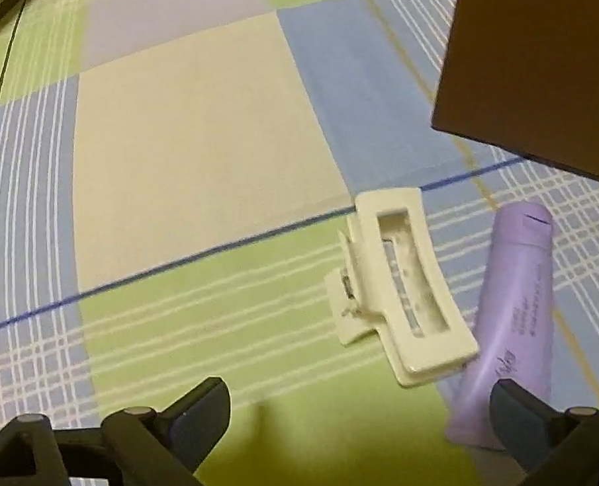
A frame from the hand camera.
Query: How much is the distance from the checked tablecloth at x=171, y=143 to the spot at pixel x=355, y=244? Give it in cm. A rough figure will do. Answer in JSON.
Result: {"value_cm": 13}
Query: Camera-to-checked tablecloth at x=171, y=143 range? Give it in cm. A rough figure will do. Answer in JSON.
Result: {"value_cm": 27}
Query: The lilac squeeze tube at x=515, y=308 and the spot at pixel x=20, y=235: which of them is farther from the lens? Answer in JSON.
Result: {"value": "spot at pixel x=20, y=235"}
